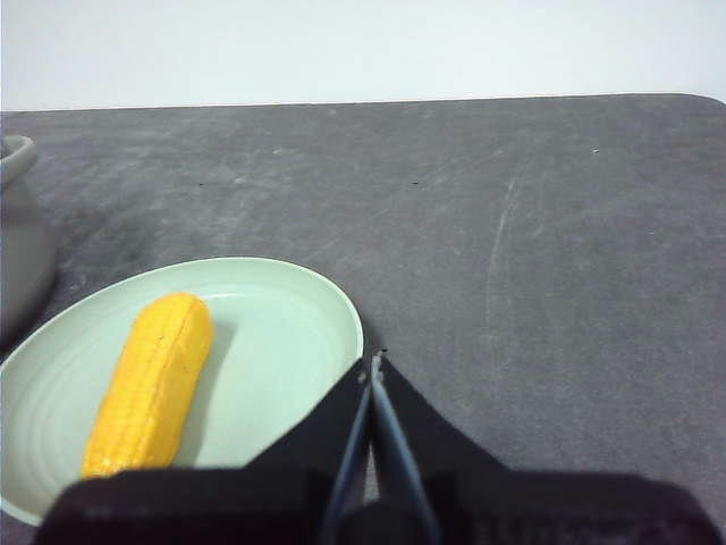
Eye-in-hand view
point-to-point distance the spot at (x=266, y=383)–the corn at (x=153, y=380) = 6.3 cm
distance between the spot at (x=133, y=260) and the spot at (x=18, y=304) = 11.0 cm
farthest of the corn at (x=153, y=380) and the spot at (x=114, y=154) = the spot at (x=114, y=154)
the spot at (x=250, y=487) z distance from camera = 5.5 cm
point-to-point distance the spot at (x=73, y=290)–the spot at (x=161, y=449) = 21.9 cm
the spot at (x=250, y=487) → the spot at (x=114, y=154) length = 69.0 cm
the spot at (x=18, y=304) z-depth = 32.2 cm
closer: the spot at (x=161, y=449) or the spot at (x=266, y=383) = the spot at (x=161, y=449)
